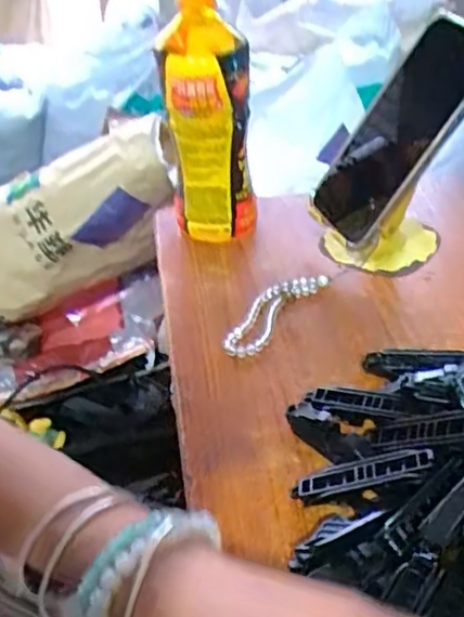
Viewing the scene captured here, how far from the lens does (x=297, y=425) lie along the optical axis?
398mm

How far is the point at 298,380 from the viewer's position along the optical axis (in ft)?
1.44

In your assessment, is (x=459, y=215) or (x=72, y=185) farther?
(x=72, y=185)

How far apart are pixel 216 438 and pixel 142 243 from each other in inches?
20.67

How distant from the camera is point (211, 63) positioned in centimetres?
49.5

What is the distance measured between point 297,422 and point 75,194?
51.5cm

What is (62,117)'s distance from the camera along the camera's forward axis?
129.5 centimetres

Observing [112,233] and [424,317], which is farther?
[112,233]

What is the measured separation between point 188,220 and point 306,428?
0.24 m

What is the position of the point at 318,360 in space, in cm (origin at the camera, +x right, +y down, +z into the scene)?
(6.0, 3.7, 45.5)

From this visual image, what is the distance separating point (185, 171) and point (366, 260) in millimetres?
161

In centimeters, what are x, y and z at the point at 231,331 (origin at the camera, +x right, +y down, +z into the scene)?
(0.0, 1.7, 47.3)

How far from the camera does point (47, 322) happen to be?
41.13 inches

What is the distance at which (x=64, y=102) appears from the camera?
1297 millimetres

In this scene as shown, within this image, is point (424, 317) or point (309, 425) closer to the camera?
point (309, 425)

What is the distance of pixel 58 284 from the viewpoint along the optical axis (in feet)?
2.87

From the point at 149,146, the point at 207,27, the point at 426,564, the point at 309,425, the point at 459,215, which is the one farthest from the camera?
the point at 149,146

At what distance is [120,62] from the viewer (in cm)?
140.0

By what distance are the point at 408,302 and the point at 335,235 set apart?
8.2 cm

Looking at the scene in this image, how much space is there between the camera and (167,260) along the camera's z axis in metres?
0.56

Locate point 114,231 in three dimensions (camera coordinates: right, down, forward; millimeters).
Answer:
(-136, -88, 803)

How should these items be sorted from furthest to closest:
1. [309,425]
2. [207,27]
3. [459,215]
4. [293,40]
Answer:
[293,40], [459,215], [207,27], [309,425]

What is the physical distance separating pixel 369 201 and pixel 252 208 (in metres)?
0.12
